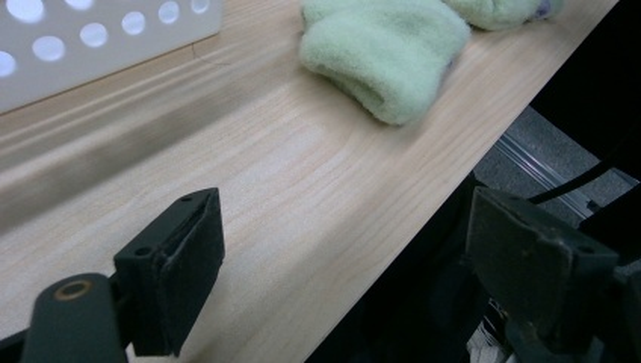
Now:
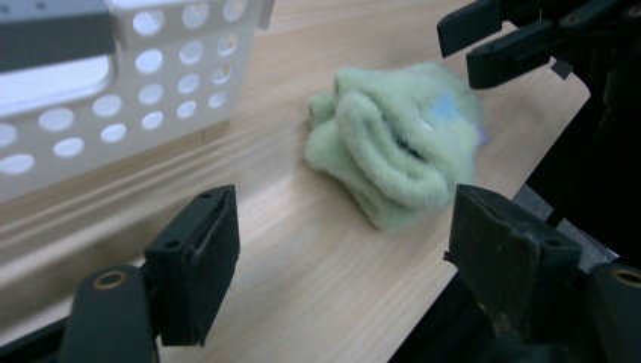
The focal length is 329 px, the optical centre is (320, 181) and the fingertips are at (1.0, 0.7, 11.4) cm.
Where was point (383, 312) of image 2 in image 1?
[393, 207]
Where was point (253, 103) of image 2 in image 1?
[244, 18]
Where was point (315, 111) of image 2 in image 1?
[306, 14]
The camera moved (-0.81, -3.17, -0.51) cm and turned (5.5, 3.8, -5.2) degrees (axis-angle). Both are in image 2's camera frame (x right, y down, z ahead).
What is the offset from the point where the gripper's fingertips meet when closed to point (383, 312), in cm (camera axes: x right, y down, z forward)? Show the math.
In image 1: (393, 207)
Lens distortion: small
Corrected for the turn = (393, 207) rotated by (-5.5, -3.8, 5.2) degrees = (367, 244)
Disparity in y = 244 - 312 = -68 px
Pixels from centre = 244 - 181 = 63 px
Depth = (focal length · move down - pixels from centre · move ahead) / disparity = (329 · (-3.17) - 63 · (-0.51)) / (-68) = (-1042.93 - (-32.13)) / (-68) = -1010.8 / (-68) = 14.9 cm
Right of the camera = (x - centre x) · depth / focal length = (383 - 320) · 14.9 / 329 = 2.9 cm
Down from the camera = (y - centre y) · depth / focal length = (312 - 181) · 14.9 / 329 = 5.9 cm
Offset = (right, down, depth) - fingertips = (2.9, 5.9, 14.9) - (1.0, 0.7, 11.4) = (1.9, 5.2, 3.5) cm
Is that point where the fingertips would close? no
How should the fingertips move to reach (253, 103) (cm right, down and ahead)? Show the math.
In image 1: (244, 18)
Lens distortion: small
Corrected for the turn = (244, 18) rotated by (-5.5, -3.8, 5.2) degrees = (238, 47)
Disparity in y = 47 - 103 = -56 px
Pixels from centre = 47 - 181 = -134 px
Depth = (focal length · move down - pixels from centre · move ahead) / disparity = (329 · (-3.17) - (-134) · (-0.51)) / (-56) = (-1042.93 - 68.34) / (-56) = -1111.27 / (-56) = 19.8 cm
Right of the camera = (x - centre x) · depth / focal length = (253 - 320) · 19.8 / 329 = -4.0 cm
Down from the camera = (y - centre y) · depth / focal length = (103 - 181) · 19.8 / 329 = -4.7 cm
Offset = (right, down, depth) - fingertips = (-4.0, -4.7, 19.8) - (1.0, 0.7, 11.4) = (-5.0, -5.4, 8.4) cm
Is that point where the fingertips would close? no
